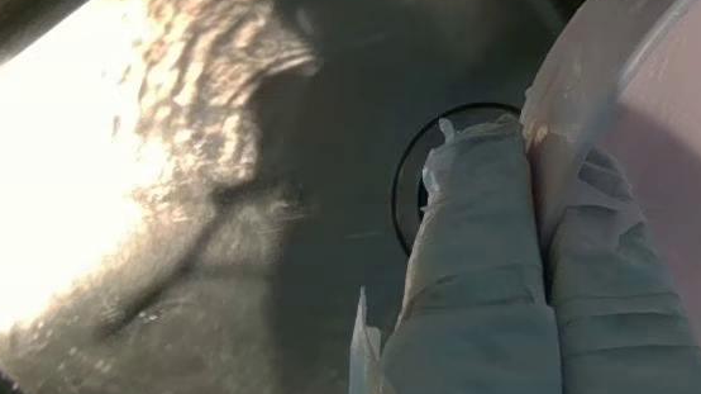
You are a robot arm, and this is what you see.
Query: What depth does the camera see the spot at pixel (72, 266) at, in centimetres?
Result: 46.1 cm
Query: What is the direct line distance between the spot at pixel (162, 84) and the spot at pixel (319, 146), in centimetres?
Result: 9.2 cm
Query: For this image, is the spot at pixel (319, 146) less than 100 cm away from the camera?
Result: yes
